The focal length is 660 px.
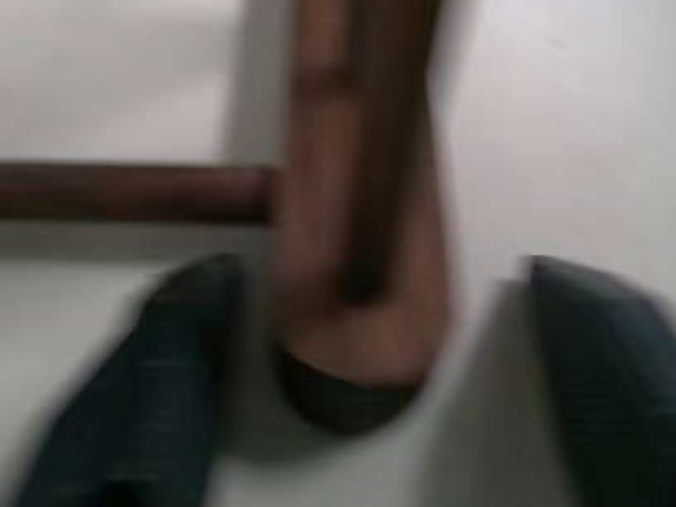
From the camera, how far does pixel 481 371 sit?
9.3 cm

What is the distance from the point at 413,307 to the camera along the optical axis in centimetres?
8.5

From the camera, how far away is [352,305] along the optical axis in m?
0.083

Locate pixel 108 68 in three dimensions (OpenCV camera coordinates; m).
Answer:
(-0.044, -0.035, 0.122)

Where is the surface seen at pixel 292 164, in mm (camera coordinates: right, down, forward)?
(-7, -14, 100)

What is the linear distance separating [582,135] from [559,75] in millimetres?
15

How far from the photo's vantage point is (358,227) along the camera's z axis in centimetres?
7.8

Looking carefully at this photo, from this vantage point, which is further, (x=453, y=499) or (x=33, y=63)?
(x=33, y=63)

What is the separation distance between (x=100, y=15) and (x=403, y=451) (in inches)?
4.07

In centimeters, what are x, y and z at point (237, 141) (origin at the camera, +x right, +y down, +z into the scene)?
(-1.7, -1.9, 11.3)

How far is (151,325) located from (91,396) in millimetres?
13

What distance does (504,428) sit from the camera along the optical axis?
0.089m

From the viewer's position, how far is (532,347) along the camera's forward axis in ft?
0.312

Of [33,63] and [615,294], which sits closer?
[615,294]

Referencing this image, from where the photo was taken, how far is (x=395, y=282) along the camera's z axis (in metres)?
0.086

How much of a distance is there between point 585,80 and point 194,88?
7.4 centimetres

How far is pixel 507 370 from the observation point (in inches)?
3.66

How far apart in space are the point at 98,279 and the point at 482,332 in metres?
0.056

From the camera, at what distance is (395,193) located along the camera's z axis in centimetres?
7.1

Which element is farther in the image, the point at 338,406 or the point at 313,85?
the point at 313,85

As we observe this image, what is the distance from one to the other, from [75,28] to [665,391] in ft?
0.393
